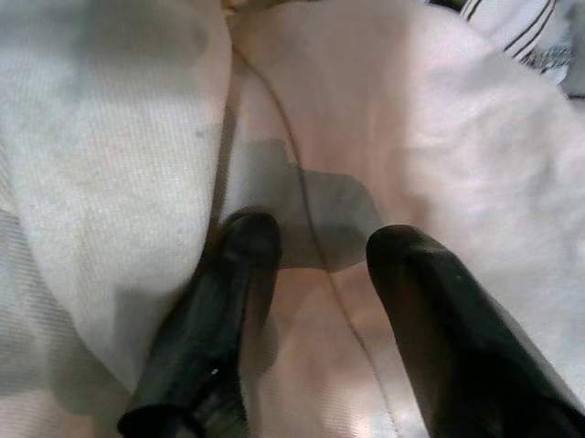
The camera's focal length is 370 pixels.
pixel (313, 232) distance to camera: 11.3 cm.
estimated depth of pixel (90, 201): 6.8 cm.
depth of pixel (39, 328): 7.6 cm.
